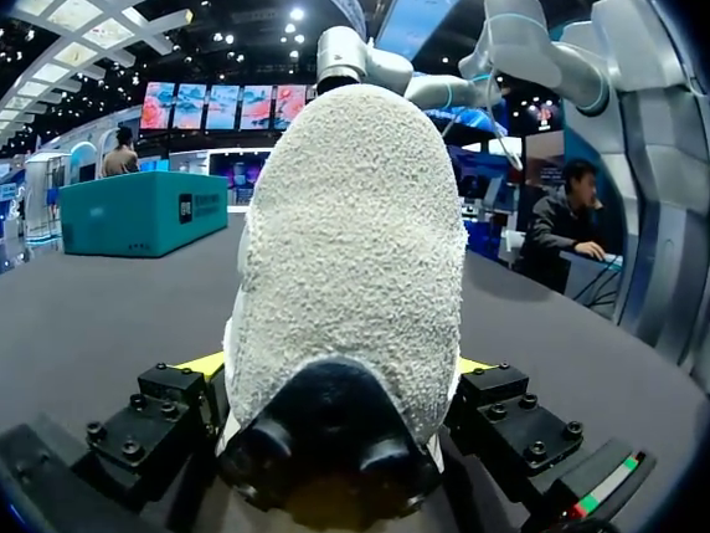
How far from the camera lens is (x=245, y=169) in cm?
476.3

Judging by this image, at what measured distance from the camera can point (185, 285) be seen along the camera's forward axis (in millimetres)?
253

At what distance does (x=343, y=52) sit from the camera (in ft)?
1.22

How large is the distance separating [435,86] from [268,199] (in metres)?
0.68

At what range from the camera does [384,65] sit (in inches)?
16.65

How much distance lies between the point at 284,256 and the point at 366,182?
0.03m

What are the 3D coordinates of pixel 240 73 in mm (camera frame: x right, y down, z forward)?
(-2328, -3966, 3959)

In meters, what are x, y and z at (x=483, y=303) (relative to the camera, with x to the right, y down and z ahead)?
(0.144, 0.042, 0.268)

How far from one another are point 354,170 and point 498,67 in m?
0.50

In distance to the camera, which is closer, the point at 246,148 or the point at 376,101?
the point at 376,101

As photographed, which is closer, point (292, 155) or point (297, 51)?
point (292, 155)

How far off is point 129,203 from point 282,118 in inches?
206.24

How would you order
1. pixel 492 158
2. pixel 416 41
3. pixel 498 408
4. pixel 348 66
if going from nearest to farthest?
pixel 498 408 → pixel 348 66 → pixel 492 158 → pixel 416 41

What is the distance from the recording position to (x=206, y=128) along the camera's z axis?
13.725 feet

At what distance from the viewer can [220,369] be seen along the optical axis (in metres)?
0.08

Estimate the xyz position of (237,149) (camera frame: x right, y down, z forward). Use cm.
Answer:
(-236.3, -236.3, 457.6)

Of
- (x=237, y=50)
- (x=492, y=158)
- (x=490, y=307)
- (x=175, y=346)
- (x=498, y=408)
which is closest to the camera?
(x=498, y=408)

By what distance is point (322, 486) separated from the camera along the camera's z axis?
40mm

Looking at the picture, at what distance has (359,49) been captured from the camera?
39.4 cm

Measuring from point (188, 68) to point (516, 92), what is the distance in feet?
21.98

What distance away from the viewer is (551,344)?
176 mm

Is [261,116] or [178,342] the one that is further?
[261,116]

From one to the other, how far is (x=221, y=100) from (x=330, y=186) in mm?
5892
